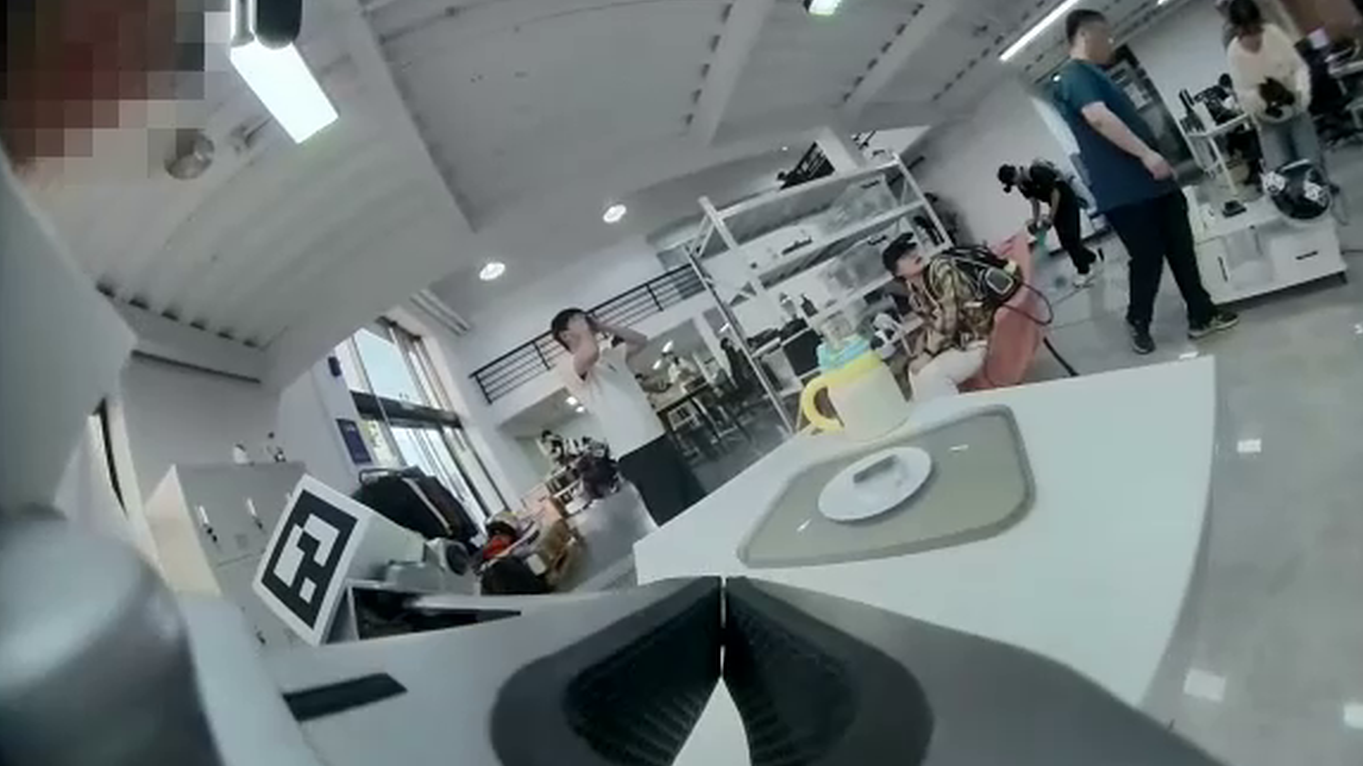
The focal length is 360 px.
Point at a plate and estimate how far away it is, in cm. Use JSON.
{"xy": [878, 488], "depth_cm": 40.3}
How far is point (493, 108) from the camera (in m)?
1.446
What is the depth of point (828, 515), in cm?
42.7
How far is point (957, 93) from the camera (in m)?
3.423
